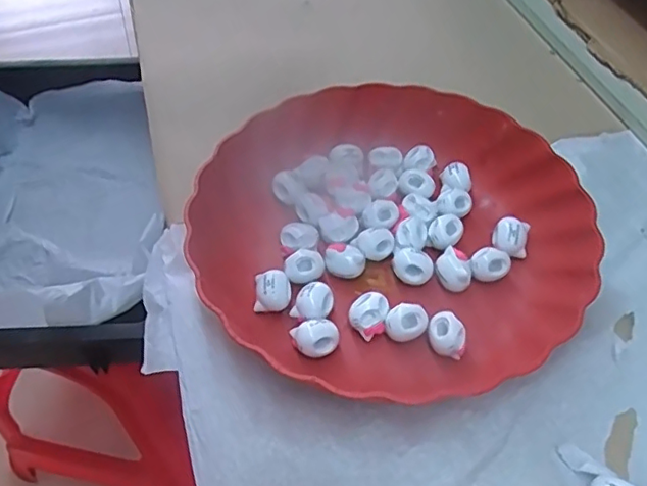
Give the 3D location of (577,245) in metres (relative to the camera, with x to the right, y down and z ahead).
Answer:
(0.154, 0.002, 0.356)

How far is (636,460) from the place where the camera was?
1.023ft

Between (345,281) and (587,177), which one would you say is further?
(587,177)

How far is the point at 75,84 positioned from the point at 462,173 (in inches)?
25.53

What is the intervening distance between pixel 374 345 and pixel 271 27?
1.062 ft

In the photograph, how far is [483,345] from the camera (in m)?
0.35

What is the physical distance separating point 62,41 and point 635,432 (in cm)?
249.5

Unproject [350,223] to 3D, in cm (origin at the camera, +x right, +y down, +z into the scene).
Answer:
(1.8, -1.3, 39.0)

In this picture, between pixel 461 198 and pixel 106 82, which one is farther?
pixel 106 82

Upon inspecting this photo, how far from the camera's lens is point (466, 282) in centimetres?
36.4

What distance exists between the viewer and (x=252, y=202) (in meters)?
0.41

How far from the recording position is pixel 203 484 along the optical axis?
29.8cm

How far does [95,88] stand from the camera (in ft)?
2.80

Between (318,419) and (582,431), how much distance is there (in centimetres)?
14.3

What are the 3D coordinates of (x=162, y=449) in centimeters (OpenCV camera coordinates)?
(-25.1, 32.3, 91.8)

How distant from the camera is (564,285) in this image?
1.153 feet

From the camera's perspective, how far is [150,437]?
0.90m

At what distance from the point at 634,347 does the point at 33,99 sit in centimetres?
84.9

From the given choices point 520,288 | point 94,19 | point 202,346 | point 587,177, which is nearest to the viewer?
point 202,346

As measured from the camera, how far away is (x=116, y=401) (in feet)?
2.79

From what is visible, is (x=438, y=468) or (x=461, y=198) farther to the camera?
(x=461, y=198)

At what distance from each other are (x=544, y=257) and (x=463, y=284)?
6.1 cm

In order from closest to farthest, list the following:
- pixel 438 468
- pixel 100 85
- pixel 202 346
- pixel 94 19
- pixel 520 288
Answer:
pixel 438 468, pixel 202 346, pixel 520 288, pixel 100 85, pixel 94 19
